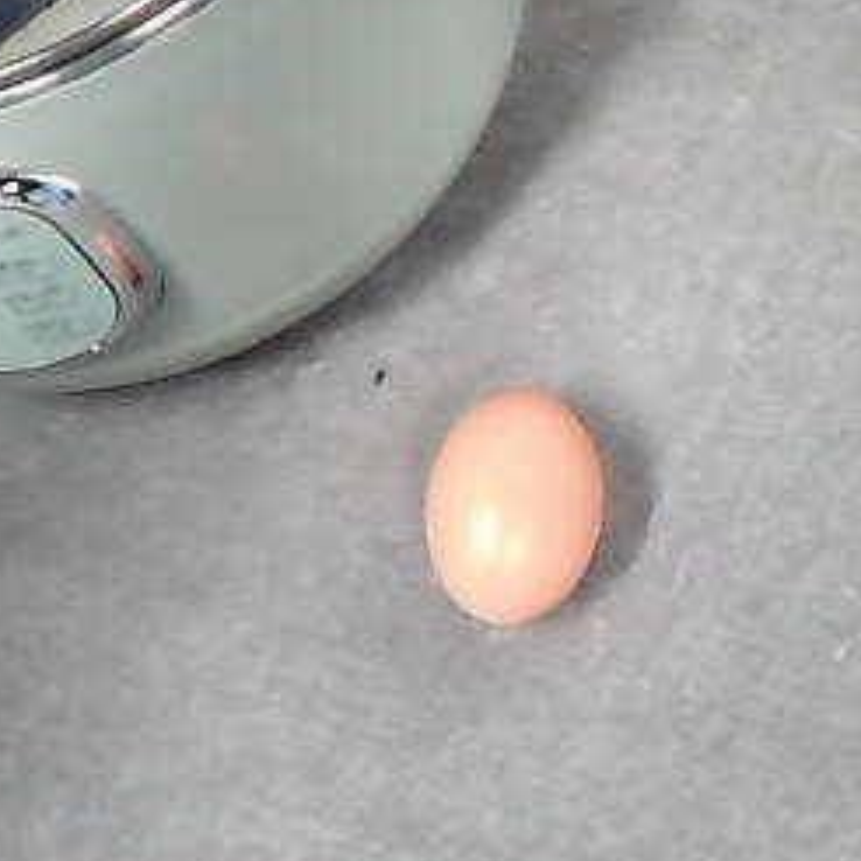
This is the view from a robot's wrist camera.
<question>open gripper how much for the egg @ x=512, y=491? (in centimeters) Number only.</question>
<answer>4.3</answer>
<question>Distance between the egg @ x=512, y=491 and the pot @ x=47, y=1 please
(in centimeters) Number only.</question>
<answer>23.6</answer>
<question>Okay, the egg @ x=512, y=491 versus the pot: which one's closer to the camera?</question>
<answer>egg</answer>
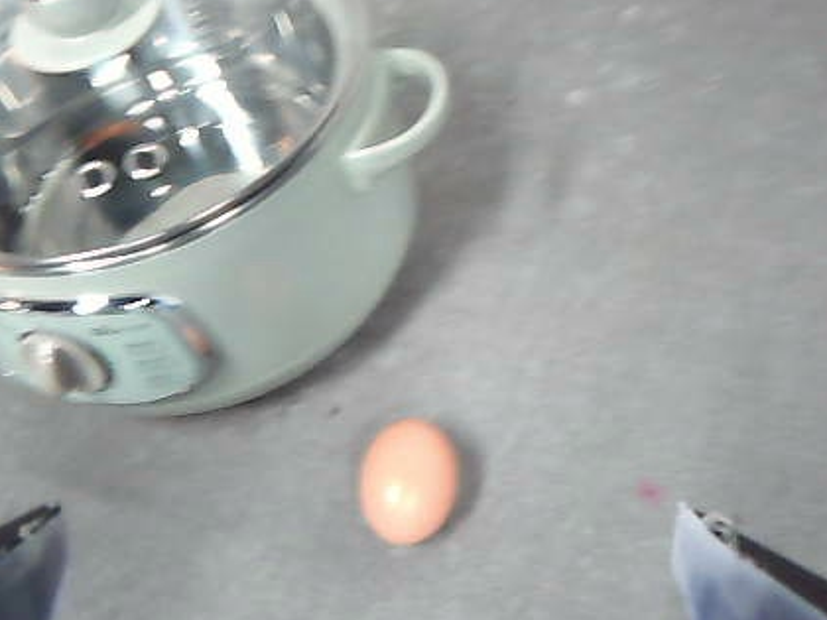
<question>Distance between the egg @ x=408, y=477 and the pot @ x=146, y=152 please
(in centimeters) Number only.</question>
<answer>25.8</answer>
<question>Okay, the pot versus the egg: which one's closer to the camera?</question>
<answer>egg</answer>
